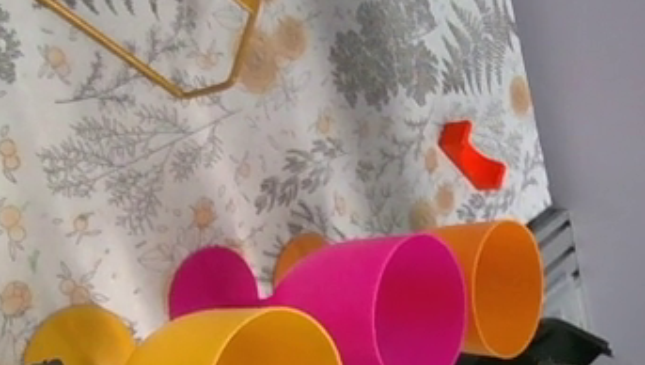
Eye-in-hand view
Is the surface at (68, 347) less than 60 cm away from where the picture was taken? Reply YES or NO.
YES

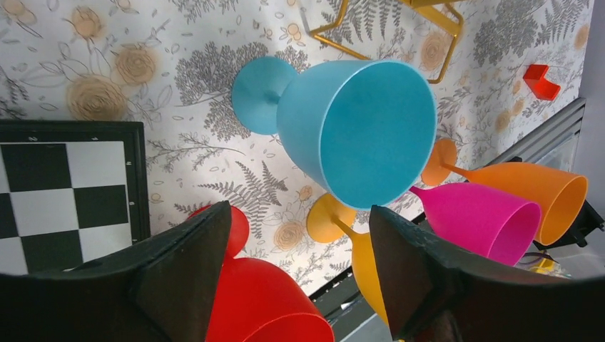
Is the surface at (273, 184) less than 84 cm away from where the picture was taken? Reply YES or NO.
YES

